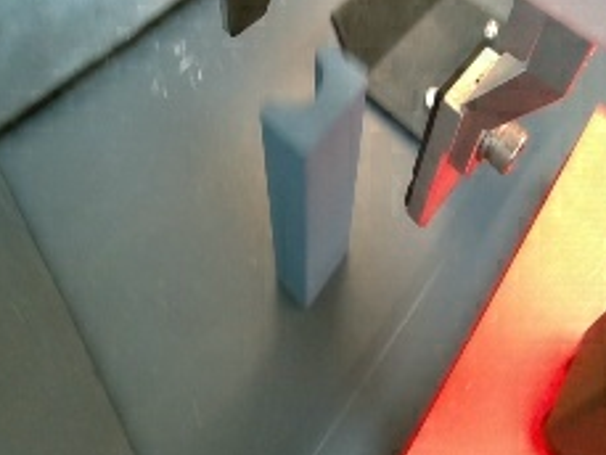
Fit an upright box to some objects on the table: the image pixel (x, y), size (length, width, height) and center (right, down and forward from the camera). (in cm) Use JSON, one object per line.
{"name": "blue rectangular block", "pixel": [310, 152], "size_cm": [4.0, 2.3, 10.0], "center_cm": [0.6, -1.4, 19.2]}

